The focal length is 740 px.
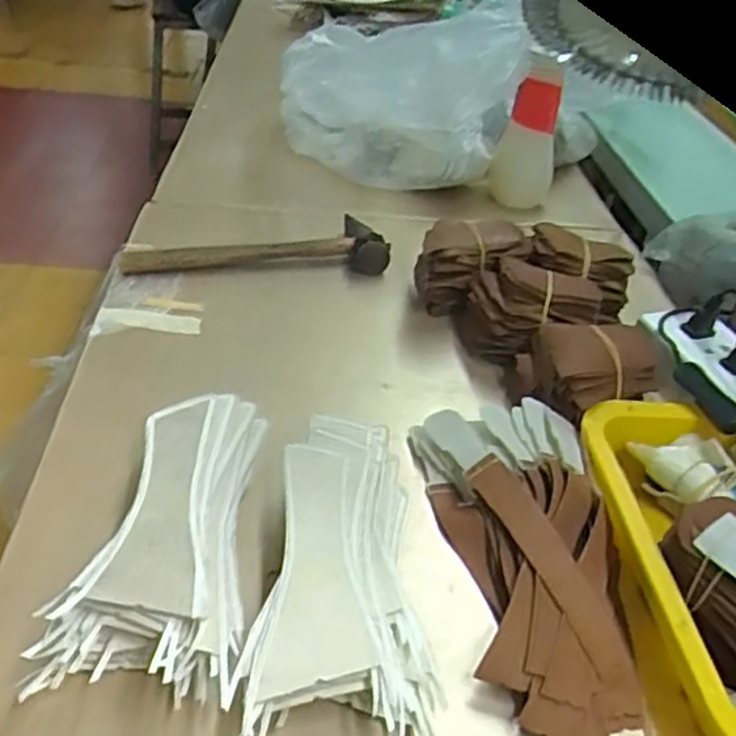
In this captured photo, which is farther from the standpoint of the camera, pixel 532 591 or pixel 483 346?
pixel 483 346

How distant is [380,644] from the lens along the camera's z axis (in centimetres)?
35.3

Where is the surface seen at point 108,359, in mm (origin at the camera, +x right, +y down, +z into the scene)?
(-200, -7, 569)

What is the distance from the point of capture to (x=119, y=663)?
36.9 centimetres

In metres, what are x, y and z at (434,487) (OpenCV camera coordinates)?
(0.044, 0.079, 0.488)

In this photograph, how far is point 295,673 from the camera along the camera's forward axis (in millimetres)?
338

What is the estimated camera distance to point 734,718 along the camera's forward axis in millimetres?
341

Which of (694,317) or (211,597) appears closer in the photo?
(211,597)

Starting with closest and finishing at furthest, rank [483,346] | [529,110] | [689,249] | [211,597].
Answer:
[211,597]
[483,346]
[689,249]
[529,110]

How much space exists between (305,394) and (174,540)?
0.600 ft

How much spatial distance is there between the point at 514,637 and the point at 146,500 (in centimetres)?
21.3

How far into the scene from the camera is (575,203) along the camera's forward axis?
86.5cm

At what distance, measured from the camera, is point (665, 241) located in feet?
2.381

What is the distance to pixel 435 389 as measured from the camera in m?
0.571

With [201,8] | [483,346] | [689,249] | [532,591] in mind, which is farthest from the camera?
[201,8]

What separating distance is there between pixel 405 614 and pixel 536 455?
0.152 metres

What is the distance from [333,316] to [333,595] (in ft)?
1.031

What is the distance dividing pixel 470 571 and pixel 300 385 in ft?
0.649

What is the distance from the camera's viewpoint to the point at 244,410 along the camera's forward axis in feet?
1.567

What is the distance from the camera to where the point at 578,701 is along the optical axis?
0.369m

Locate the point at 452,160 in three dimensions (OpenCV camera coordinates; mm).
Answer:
(92, -227, 807)

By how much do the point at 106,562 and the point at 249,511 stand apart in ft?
0.334
